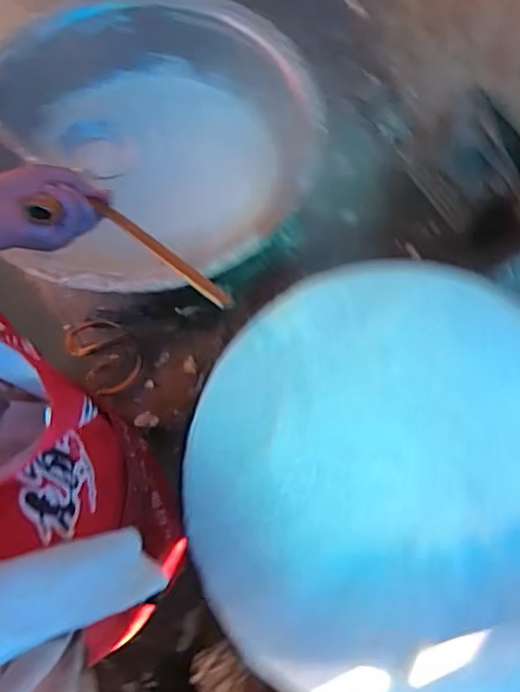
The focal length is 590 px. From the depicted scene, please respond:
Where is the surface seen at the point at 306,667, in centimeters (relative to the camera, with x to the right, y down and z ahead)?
(3.7, 25.5, 46.8)

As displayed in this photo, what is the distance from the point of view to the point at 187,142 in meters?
1.000

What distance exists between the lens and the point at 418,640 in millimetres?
461

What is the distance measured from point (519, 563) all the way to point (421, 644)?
0.100 metres

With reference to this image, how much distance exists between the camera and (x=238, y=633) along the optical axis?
1.584 feet

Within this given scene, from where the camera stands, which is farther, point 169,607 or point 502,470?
point 169,607

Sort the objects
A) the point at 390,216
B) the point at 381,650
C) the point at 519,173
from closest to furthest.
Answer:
1. the point at 381,650
2. the point at 519,173
3. the point at 390,216

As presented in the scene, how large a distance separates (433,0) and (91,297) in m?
1.083

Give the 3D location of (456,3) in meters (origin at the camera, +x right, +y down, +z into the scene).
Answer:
(0.430, -0.749, 1.245)

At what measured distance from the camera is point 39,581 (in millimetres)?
285

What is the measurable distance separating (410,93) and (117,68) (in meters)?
0.863

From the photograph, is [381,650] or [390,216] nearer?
[381,650]

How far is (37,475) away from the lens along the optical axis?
1.158 feet

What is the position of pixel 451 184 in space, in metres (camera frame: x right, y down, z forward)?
(0.462, -0.391, 1.381)

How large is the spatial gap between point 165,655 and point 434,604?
93.8cm

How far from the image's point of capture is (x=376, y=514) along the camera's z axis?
18.98 inches

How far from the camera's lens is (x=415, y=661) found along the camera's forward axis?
17.99 inches

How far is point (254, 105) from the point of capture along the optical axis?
1.009 meters

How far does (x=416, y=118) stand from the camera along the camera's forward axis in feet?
4.779

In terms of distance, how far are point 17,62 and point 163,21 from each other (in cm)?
24.5

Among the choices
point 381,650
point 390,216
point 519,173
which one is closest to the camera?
point 381,650

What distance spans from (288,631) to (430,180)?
1212mm

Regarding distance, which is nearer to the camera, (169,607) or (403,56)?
(169,607)
